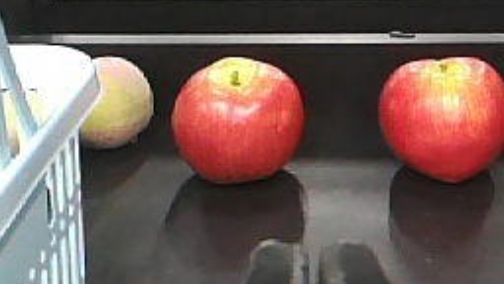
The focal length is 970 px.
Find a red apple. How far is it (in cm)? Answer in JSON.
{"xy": [443, 107], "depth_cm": 69.0}
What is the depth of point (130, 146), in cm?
79.8
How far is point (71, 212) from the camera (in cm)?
55.8
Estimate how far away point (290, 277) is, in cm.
10.8
